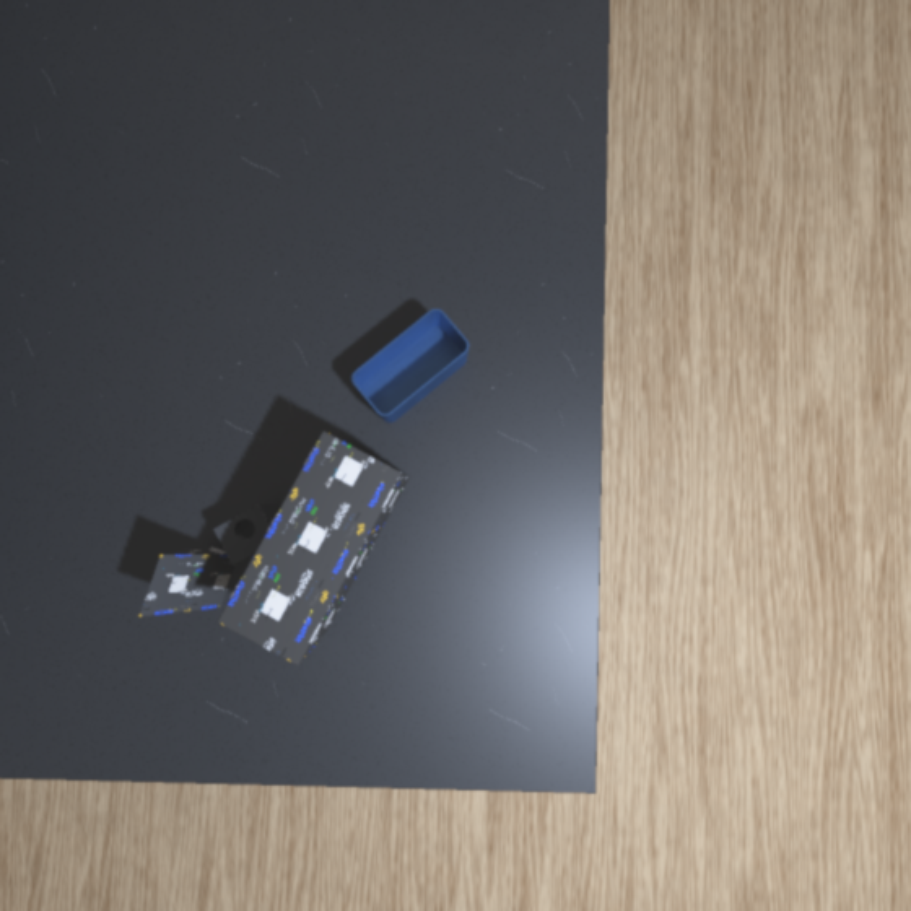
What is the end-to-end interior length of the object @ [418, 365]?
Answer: 14 centimetres
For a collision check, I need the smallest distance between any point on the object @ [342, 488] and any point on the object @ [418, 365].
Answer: 5 centimetres
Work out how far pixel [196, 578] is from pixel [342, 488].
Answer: 24 centimetres
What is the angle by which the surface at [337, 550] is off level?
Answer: 0°
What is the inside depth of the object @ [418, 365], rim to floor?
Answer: 7 centimetres
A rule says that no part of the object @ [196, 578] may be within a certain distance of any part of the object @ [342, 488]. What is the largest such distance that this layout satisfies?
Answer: 5 centimetres
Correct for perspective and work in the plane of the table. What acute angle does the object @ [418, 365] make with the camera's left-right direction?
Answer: 40°
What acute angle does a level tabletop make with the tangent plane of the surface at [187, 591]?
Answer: 70°
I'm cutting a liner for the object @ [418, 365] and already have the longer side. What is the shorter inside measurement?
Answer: 7 centimetres
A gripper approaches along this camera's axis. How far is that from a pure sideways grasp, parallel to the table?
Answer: 86°
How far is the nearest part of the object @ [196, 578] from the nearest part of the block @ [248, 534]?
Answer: 1 centimetre
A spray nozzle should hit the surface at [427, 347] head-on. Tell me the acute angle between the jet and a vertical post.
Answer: 1°
